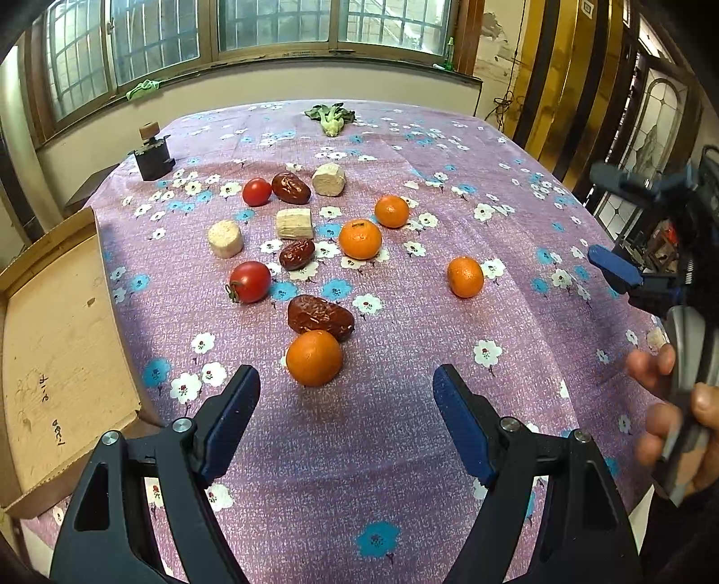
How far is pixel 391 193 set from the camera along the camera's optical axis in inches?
11.42

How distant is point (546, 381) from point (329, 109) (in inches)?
23.06

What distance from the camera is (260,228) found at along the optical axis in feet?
0.853

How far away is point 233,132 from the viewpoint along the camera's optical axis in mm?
449

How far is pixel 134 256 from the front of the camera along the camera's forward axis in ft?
0.760

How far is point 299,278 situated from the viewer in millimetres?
222

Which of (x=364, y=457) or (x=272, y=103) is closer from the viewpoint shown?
(x=364, y=457)

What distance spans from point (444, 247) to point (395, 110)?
53.7cm

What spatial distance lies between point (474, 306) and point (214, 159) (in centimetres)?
41.8

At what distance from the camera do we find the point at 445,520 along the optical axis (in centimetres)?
11.1

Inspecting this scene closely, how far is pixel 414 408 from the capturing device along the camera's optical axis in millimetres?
159

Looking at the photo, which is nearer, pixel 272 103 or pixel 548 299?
pixel 548 299

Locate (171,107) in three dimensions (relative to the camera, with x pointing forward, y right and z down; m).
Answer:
(0.952, -0.887, -0.954)

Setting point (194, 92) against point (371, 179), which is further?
point (194, 92)

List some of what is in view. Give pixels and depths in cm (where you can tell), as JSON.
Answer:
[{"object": "red date", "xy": [320, 316], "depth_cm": 17.0}, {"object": "purple flowered tablecloth", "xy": [449, 337], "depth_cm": 19.3}, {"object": "cardboard box", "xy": [54, 351]}]

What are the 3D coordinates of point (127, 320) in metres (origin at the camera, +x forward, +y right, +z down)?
(0.182, -0.187, 0.022)

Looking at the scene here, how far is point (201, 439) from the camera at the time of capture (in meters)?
0.065

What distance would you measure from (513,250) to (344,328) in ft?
0.716
